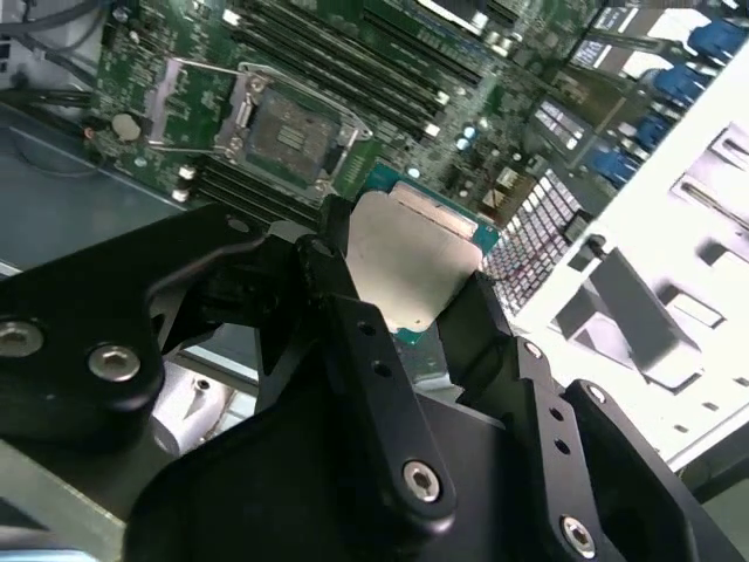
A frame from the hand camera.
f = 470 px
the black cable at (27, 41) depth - 331 millimeters
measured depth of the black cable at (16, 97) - 347 millimeters
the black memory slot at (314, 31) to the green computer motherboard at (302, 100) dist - 45 millimeters
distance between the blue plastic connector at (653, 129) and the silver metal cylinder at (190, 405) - 433 millimeters
